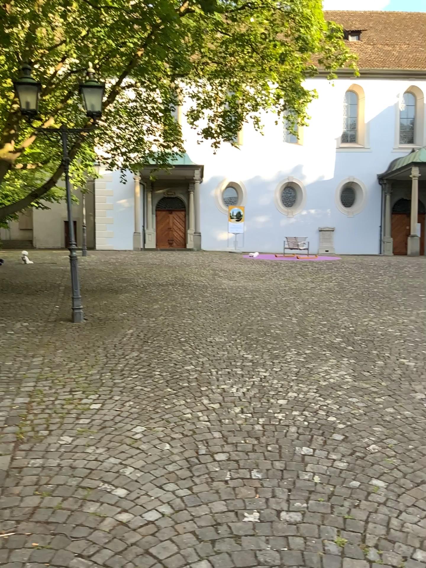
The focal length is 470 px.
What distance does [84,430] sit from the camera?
3.18m

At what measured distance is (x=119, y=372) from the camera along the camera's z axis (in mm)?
4473

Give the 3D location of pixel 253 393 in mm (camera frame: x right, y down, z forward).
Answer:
(334, 939, 3869)

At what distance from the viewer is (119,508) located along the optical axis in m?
2.29

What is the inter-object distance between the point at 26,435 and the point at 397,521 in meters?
2.29

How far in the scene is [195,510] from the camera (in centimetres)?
227

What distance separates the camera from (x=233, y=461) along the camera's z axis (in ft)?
8.95

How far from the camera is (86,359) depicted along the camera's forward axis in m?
4.91

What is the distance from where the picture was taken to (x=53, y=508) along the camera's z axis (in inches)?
90.4

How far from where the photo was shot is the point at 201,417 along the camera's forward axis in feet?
11.1

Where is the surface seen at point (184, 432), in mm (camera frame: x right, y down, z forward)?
(-184, 1019, 3117)

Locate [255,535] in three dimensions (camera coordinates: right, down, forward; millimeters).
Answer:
(190, 1131, 2086)

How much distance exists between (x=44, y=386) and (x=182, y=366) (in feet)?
4.20

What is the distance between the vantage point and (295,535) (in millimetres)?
2080
